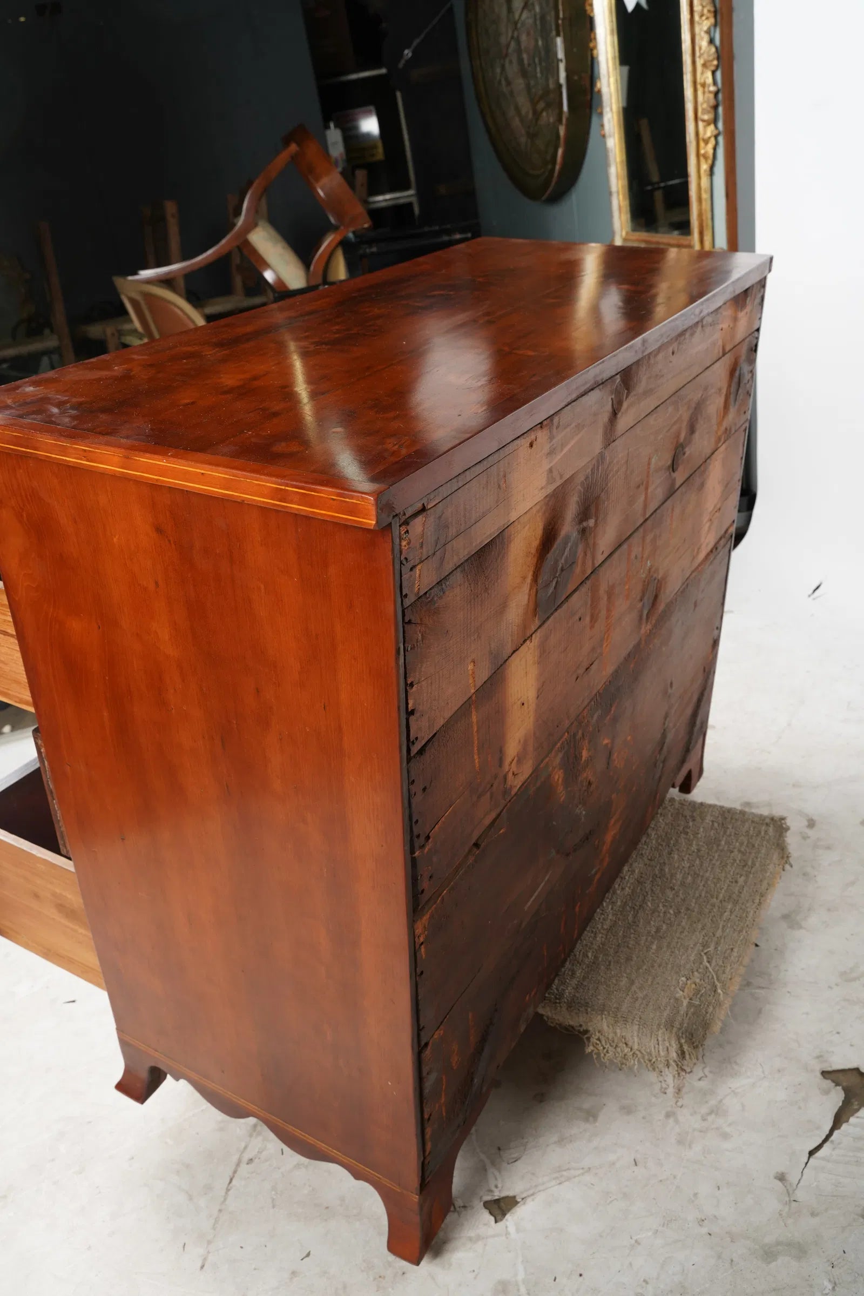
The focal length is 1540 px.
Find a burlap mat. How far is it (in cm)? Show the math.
Location: (673, 937)
Edge pixels: (602, 1059), (745, 810)
Apparent size = sqrt((745 - 602)^2 + (1059 - 810)^2) = 287 px
Real size ≈ 46.0 cm
Distance = focal length * real size / apparent size = 1540 * 46.0 / 287 = 246.8 cm
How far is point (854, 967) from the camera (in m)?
2.483
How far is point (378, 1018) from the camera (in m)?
1.874
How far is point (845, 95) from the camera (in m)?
3.183
